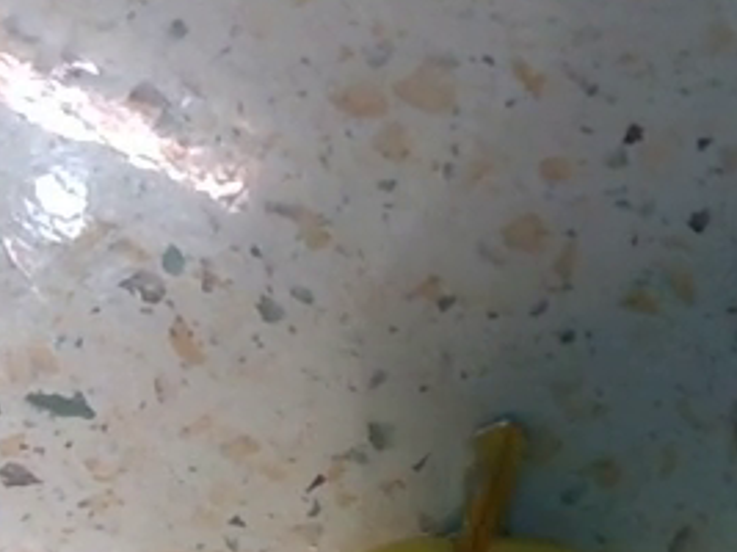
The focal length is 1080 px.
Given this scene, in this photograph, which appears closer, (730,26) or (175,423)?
(730,26)

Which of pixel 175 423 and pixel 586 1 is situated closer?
pixel 586 1

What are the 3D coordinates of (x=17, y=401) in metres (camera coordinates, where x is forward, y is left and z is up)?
(0.097, 0.030, -0.011)

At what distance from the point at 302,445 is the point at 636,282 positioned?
3.2 centimetres

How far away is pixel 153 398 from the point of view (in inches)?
3.72

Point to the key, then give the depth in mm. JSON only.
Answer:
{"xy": [492, 478], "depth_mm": 92}

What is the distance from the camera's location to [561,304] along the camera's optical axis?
0.278ft

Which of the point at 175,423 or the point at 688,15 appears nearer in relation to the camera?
the point at 688,15

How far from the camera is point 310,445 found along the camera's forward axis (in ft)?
0.31

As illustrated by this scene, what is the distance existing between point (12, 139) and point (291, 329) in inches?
1.04

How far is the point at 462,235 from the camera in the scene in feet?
0.28

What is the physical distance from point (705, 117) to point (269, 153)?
0.03 metres

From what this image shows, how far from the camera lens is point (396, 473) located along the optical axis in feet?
0.31

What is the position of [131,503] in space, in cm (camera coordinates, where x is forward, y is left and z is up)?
(10.0, 2.1, -2.0)

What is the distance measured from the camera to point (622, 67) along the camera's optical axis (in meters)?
0.08

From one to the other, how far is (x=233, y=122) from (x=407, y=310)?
0.02 m

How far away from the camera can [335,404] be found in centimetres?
9.2

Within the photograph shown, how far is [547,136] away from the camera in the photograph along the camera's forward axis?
0.08 metres
